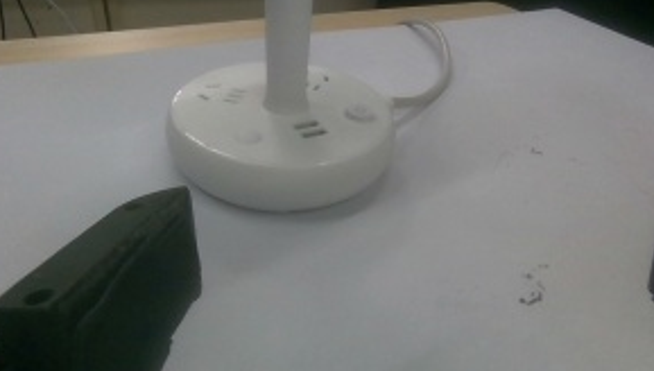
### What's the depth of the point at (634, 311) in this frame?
201 millimetres.

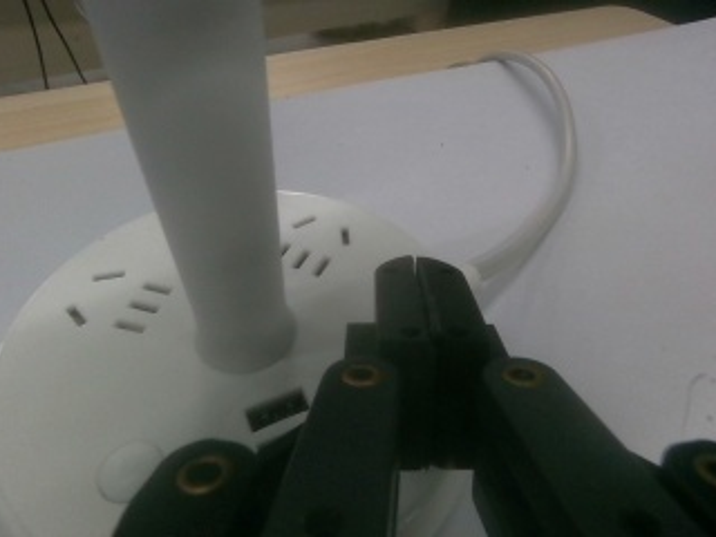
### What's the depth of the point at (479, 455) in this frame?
70 millimetres.

